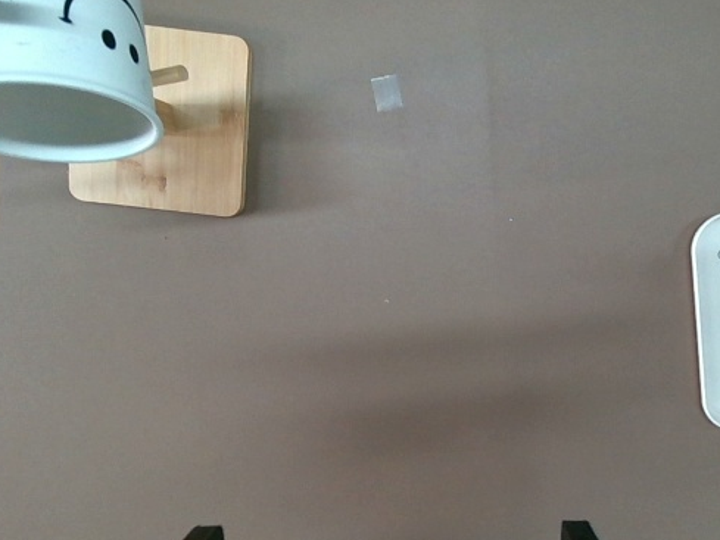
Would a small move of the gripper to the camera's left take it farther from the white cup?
no
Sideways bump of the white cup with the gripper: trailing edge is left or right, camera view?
right
